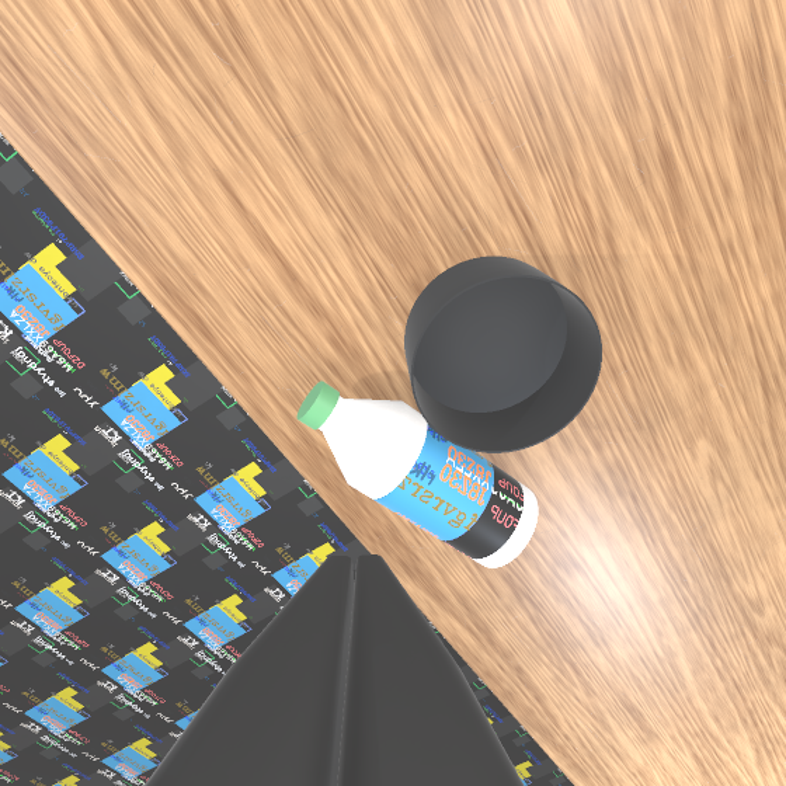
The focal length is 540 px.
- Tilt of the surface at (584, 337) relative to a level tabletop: 89 degrees
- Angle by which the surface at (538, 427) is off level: 89 degrees
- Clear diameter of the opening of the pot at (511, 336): 11.5 centimeters
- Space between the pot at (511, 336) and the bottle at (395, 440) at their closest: 0.5 centimeters
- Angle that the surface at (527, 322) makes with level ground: 0 degrees
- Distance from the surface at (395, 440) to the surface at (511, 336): 11.2 centimeters
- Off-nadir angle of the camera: 26 degrees
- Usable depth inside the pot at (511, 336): 5.2 centimeters
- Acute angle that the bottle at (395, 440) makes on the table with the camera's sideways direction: 39 degrees
